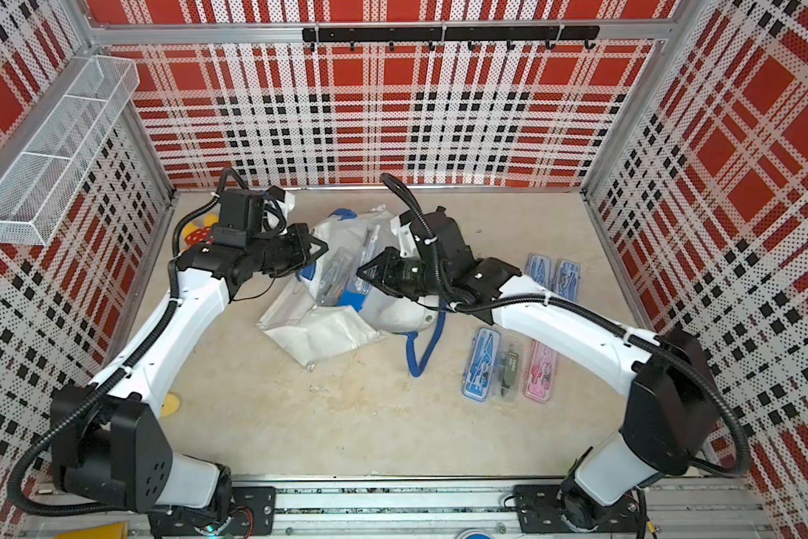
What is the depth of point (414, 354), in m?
0.807
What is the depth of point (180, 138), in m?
1.144
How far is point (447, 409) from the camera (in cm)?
86.3
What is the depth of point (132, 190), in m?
1.115
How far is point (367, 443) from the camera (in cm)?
82.7
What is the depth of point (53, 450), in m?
0.425
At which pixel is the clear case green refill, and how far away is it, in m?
(505, 377), 0.882 m
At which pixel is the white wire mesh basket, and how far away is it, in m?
(28, 206), 0.694 m
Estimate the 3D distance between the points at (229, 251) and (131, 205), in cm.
66.4
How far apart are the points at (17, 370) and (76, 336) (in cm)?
15.3
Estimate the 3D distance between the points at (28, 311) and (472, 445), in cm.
81.6
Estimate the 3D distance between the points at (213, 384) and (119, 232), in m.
0.436
